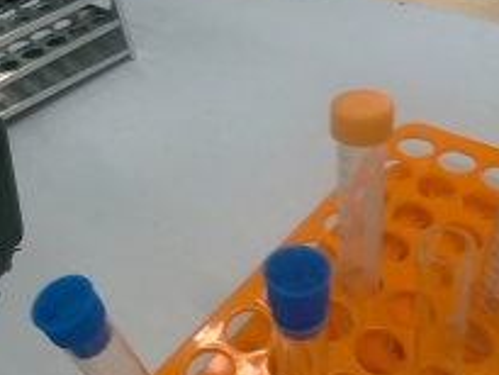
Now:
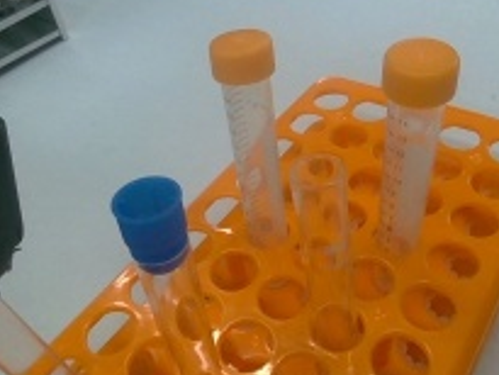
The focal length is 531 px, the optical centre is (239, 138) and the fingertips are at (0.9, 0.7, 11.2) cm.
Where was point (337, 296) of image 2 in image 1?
[445, 360]
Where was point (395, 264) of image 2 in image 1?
[494, 327]
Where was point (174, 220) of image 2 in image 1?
[321, 292]
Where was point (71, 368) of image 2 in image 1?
out of view
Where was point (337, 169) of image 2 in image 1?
[468, 245]
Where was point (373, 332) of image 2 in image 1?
out of view
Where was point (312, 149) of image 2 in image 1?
[400, 199]
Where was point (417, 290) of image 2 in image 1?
out of view
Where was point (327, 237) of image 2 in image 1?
[447, 307]
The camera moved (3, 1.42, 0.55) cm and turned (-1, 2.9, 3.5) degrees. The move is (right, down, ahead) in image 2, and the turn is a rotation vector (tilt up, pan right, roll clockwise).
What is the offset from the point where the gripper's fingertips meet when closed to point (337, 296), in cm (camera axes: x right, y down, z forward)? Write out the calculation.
Same point in image 1: (445, 360)
Lens distortion: small
With the camera's turn undone = (445, 360) rotated by (1, -2.9, -3.5) degrees = (426, 333)
Parallax in x = 426 - 337 = 89 px
Pixels from centre = 426 - 239 = 187 px
Depth = (focal length * move right - pixels from centre * move ahead) / parallax = (531 * 3 - 187 * 0.55) / 89 = (1593 - 102.85) / 89 = 1490.15 / 89 = 16.7 cm
Right of the camera = (x - centre x) * depth / focal length = (337 - 239) * 16.7 / 531 = 3.1 cm
Down from the camera = (y - centre y) * depth / focal length = (296 - 138) * 16.7 / 531 = 5.0 cm
From the fingertips = (right, down, depth) - fingertips = (3.1, 5.0, 16.7) - (0.9, 0.7, 11.2) = (2.2, 4.3, 5.5) cm
Between the fingers? no
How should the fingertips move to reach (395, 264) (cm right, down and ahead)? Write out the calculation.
Same point in image 1: (494, 327)
Lens distortion: small
With the camera's turn undone = (494, 327) rotated by (1, -2.9, -3.5) degrees = (471, 298)
Parallax in x = 471 - 395 = 76 px
Pixels from centre = 471 - 239 = 232 px
Depth = (focal length * move right - pixels from centre * move ahead) / parallax = (531 * 3 - 232 * 0.55) / 76 = (1593 - 127.6) / 76 = 1465.4 / 76 = 19.3 cm
Right of the camera = (x - centre x) * depth / focal length = (395 - 239) * 19.3 / 531 = 5.7 cm
Down from the camera = (y - centre y) * depth / focal length = (264 - 138) * 19.3 / 531 = 4.6 cm
From the fingertips = (right, down, depth) - fingertips = (5.7, 4.6, 19.3) - (0.9, 0.7, 11.2) = (4.8, 3.9, 8.1) cm
Between the fingers? no
